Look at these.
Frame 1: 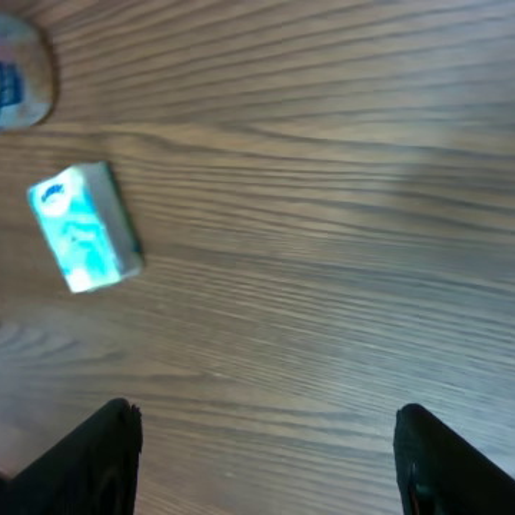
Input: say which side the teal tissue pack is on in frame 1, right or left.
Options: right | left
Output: left
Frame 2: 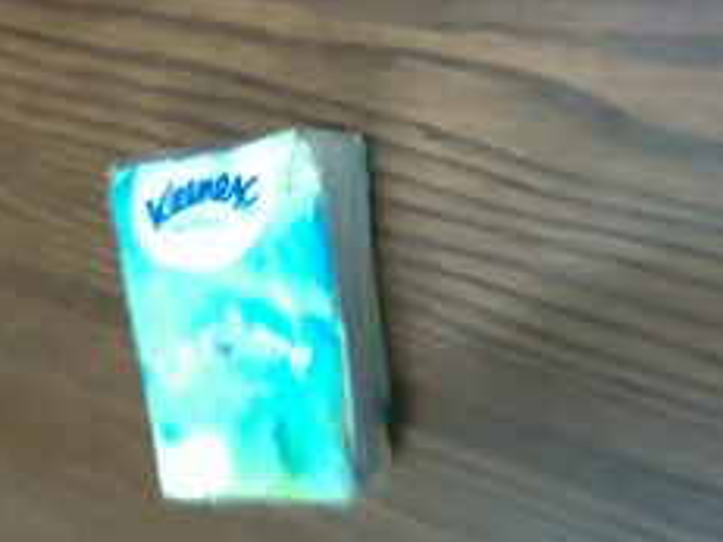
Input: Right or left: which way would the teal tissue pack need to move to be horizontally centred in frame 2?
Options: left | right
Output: right
